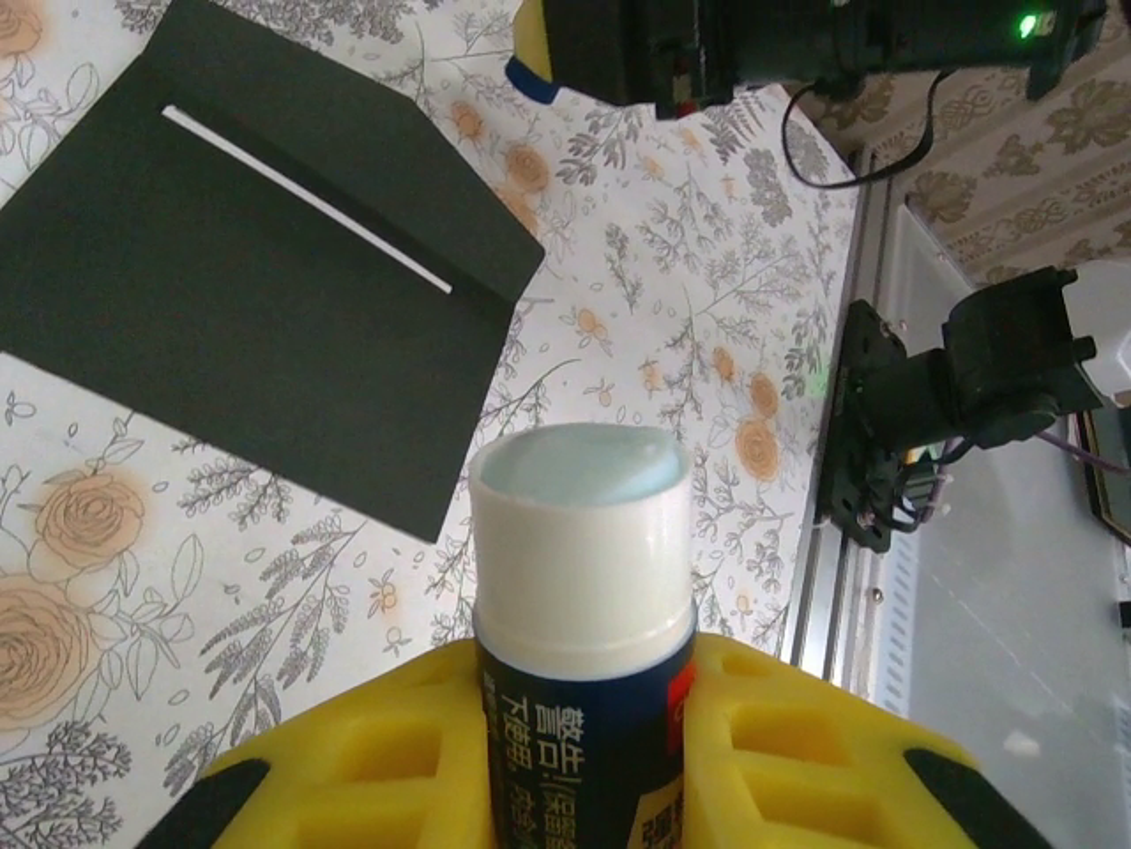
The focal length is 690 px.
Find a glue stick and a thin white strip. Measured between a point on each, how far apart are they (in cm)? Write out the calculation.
Glue stick: pixel (578, 504), depth: about 6.5 cm
Thin white strip: pixel (170, 114), depth: about 25.5 cm
Offset across the image: about 19.5 cm
Depth offset = 25.5 - 6.5 = 19.0 cm
Distance = sqrt(offset across the image^2 + depth offset^2) = sqrt(19.5^2 + 19.0^2) = 27.2 cm
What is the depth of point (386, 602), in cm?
25.6
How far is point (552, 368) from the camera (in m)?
0.34
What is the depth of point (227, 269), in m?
0.25
